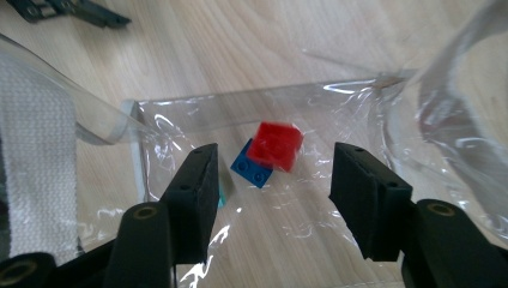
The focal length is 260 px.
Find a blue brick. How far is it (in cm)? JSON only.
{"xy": [252, 168], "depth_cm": 21.9}
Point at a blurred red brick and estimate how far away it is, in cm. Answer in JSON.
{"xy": [276, 144], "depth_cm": 20.9}
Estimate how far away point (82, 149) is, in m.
0.243
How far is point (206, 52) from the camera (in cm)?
24.3
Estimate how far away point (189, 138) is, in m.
0.243
